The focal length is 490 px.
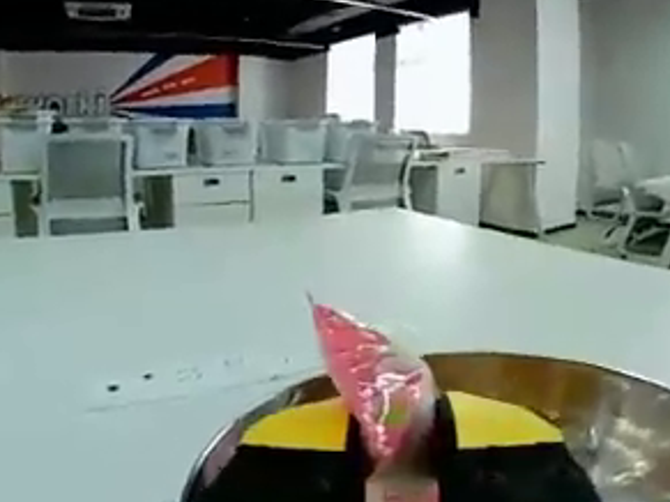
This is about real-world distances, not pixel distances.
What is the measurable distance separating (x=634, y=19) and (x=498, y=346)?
4916 millimetres

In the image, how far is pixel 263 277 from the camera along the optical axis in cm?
64.9

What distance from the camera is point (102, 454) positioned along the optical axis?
0.270 meters

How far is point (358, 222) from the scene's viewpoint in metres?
1.031

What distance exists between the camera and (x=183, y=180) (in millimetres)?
2171

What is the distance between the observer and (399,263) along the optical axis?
0.716 meters

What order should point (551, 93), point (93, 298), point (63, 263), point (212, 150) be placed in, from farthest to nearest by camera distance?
point (551, 93) > point (212, 150) > point (63, 263) > point (93, 298)

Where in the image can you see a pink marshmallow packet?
(392,491)

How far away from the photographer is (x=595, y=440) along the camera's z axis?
189mm

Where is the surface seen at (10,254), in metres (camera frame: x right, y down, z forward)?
(-0.541, 0.032, 0.678)

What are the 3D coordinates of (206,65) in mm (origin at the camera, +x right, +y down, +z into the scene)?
(-1822, -2438, 6121)

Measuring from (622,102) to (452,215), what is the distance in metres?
2.601

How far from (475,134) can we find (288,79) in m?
3.188

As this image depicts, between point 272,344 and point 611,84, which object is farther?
point 611,84

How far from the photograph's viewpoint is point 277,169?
2.394 metres

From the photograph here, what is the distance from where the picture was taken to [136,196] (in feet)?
7.072

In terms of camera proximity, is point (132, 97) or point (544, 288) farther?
point (132, 97)

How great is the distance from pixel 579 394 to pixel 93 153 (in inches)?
84.21
